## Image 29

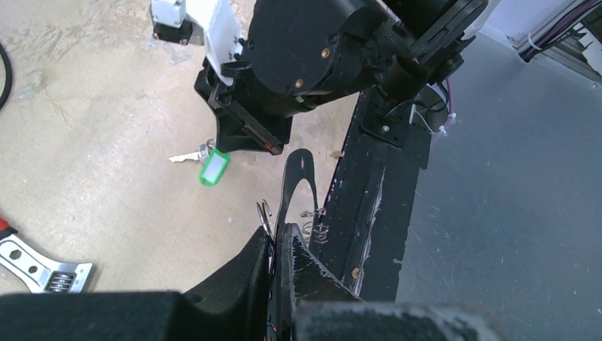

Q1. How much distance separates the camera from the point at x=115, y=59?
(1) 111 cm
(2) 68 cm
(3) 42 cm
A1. 3

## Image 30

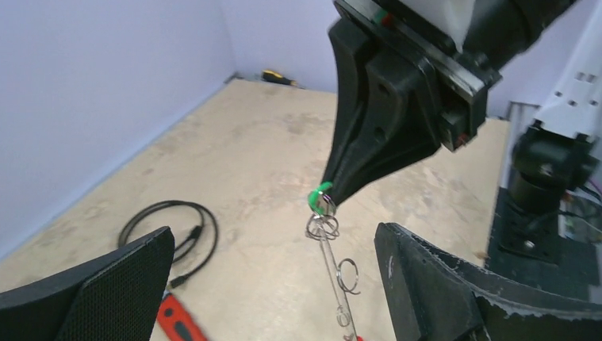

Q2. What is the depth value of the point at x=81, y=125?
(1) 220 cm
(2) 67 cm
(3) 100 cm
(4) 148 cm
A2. 2

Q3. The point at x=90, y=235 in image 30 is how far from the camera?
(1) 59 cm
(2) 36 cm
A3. 1

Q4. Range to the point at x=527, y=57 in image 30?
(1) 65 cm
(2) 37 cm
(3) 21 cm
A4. 1

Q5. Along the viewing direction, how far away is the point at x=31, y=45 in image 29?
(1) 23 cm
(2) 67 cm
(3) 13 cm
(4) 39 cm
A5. 4

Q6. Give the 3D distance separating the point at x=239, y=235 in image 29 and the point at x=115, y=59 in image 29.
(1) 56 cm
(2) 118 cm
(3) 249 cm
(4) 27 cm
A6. 4

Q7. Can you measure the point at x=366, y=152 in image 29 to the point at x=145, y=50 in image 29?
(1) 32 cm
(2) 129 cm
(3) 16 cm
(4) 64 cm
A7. 1

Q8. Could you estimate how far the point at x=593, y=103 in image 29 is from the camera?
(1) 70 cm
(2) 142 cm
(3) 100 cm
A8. 1

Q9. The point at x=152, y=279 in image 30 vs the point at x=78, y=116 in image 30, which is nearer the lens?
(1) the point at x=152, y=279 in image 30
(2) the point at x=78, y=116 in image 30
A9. 1

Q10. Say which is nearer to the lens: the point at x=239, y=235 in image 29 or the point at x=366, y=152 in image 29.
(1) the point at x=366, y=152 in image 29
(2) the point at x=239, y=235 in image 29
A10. 2

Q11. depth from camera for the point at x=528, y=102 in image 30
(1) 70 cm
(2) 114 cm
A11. 1

